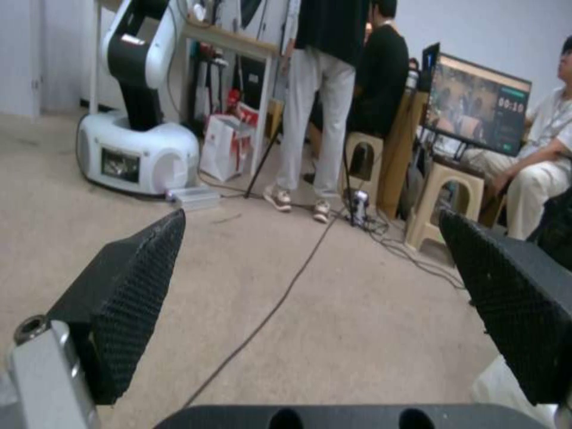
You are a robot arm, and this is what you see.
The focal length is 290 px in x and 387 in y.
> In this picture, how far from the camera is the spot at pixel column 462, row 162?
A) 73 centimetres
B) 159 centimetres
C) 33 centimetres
B) 159 centimetres
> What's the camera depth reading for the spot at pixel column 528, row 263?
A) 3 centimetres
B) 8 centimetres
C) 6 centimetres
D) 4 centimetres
B) 8 centimetres
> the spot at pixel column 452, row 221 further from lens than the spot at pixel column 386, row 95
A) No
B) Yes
A) No
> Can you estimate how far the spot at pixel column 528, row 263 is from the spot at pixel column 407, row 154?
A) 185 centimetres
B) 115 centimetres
A) 185 centimetres
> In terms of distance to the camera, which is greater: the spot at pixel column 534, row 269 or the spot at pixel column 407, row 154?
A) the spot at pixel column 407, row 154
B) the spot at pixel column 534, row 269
A) the spot at pixel column 407, row 154
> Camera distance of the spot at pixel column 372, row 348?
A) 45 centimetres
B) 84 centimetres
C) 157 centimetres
B) 84 centimetres
